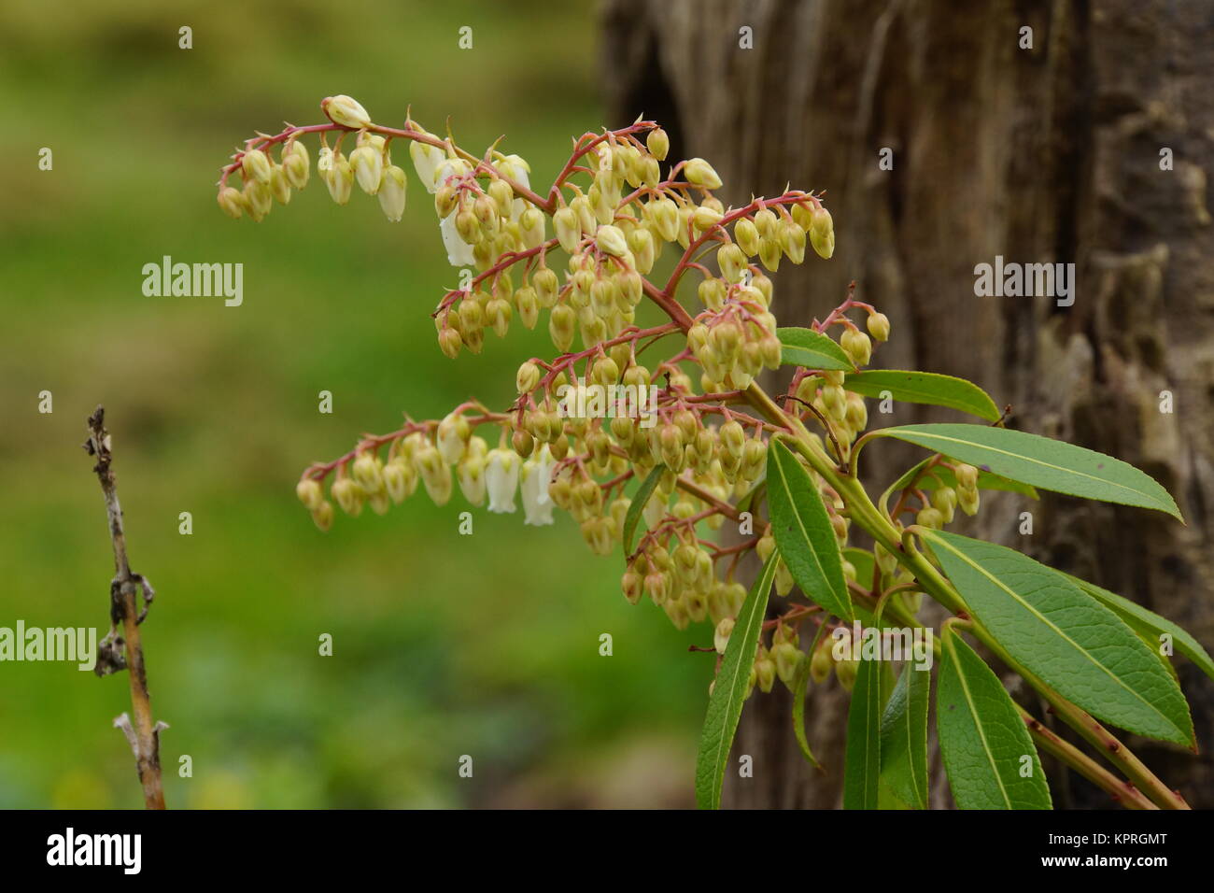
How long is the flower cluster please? roughly 12.2 centimeters
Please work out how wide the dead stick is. roughly 0.5 centimeters
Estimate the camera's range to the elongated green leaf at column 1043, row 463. roughly 30.6 centimeters
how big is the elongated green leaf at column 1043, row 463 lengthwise roughly 4.9 centimeters
